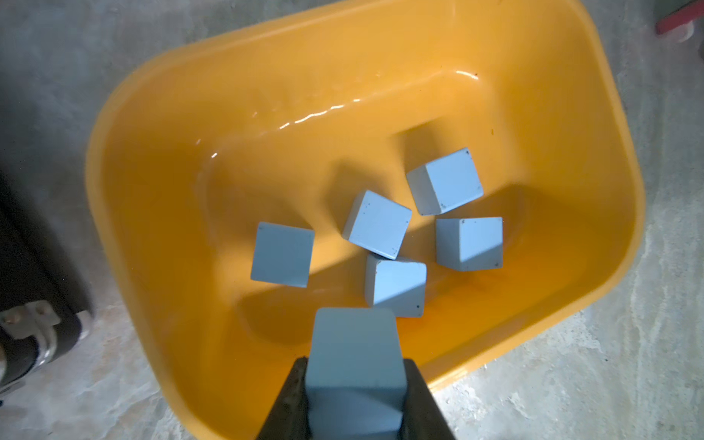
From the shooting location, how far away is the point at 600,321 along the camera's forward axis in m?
0.207

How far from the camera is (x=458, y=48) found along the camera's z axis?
0.554 ft

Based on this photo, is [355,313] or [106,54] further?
[106,54]

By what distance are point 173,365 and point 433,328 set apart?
0.423ft

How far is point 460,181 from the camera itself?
0.157 m

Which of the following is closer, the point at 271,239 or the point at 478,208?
the point at 271,239

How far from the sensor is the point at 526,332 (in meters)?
0.124

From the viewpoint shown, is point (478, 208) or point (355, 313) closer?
point (355, 313)

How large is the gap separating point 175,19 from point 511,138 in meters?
0.243

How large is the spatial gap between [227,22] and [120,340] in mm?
201

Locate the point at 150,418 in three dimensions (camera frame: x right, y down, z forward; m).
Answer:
(-0.125, 0.115, 0.156)

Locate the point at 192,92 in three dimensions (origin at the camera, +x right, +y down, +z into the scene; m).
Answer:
(-0.073, -0.054, 0.116)

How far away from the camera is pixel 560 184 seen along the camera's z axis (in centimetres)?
17.0

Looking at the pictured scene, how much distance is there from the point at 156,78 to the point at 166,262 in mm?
74

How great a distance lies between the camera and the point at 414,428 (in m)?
0.067

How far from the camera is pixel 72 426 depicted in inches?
5.86

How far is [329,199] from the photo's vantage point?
173 millimetres
